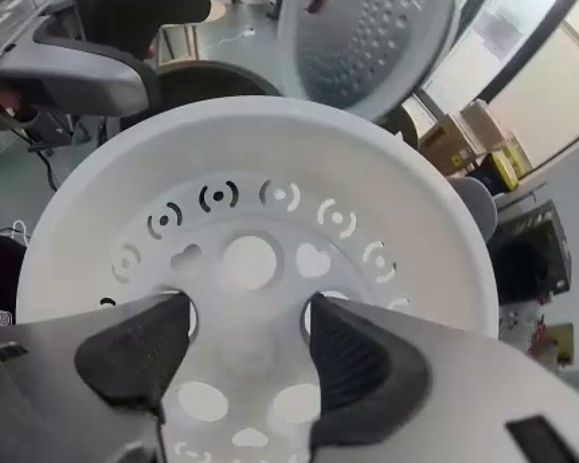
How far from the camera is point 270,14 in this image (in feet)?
8.74

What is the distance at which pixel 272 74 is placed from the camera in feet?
6.37

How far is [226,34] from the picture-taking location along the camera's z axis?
206.9 centimetres

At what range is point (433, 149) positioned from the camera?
196.2 centimetres

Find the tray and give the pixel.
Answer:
(257, 185)

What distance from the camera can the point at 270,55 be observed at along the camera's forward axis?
2.08 metres
